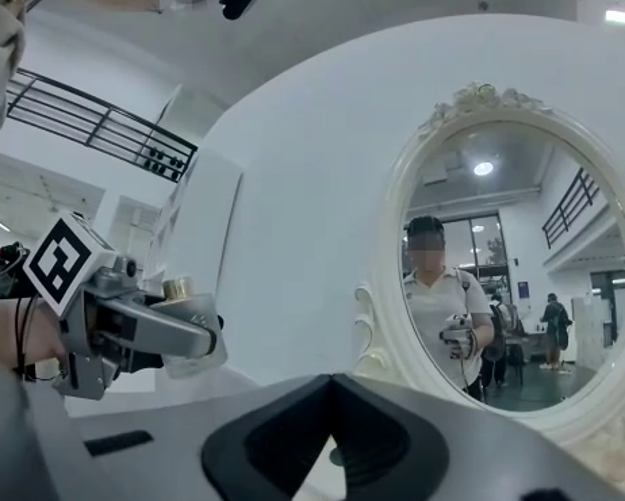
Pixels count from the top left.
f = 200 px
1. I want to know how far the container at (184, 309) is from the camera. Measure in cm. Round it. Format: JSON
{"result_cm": 17}
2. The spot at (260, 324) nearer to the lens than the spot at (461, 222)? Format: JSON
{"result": false}
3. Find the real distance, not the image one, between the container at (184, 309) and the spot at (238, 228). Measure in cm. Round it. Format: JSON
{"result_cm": 81}
